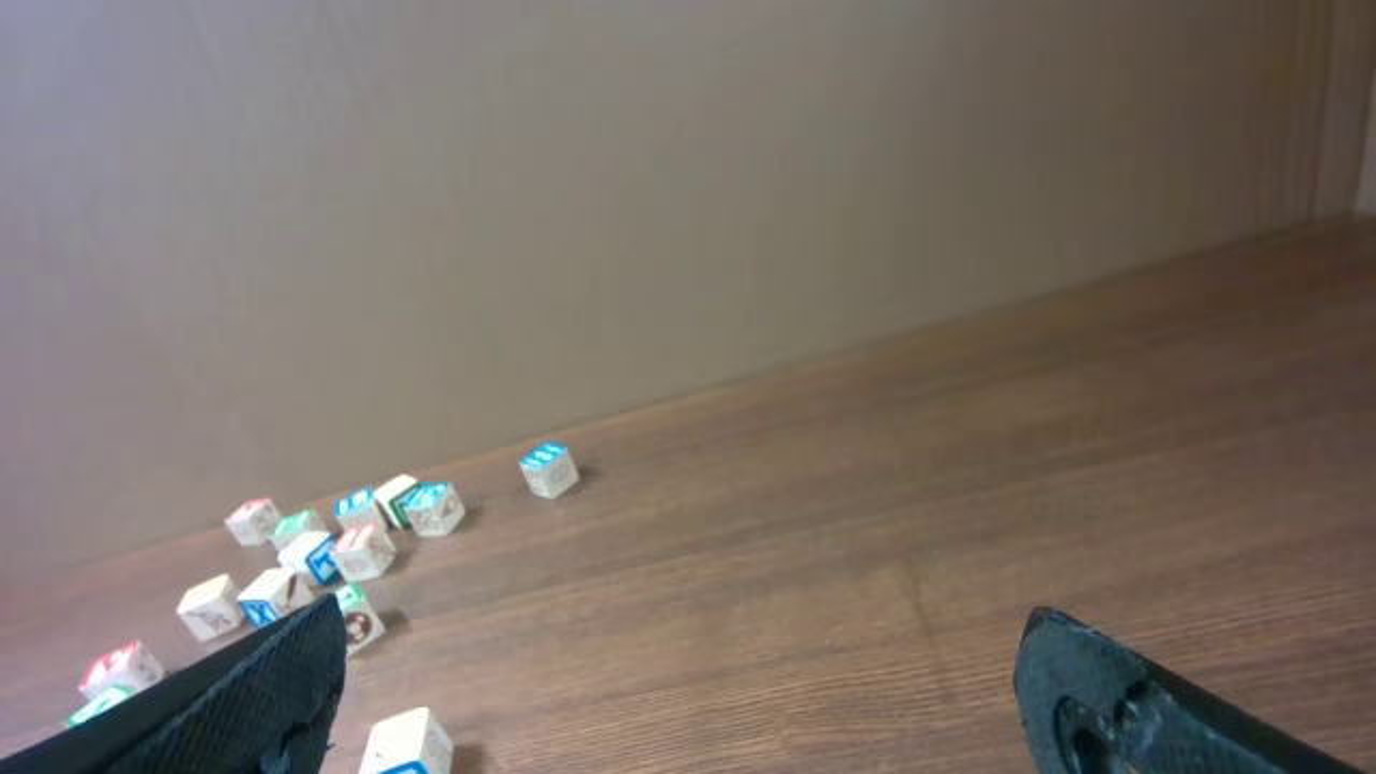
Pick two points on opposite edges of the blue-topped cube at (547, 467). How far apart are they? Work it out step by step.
Real size ≈ 4.0 cm
Edge pixels: (537, 446), (560, 492)
Apparent size = √((560 - 537)² + (492 - 446)²) = 51 px
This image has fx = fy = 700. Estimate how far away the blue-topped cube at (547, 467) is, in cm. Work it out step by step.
Depth = focal length · real size / apparent size = 700 · 4.0 / 51 = 54.9 cm
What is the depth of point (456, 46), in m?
0.517
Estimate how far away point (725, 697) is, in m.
0.320
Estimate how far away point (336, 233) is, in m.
0.576
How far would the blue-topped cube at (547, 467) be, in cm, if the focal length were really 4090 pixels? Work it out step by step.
Depth = focal length · real size / apparent size = 4090 · 4.0 / 51 = 320.8 cm
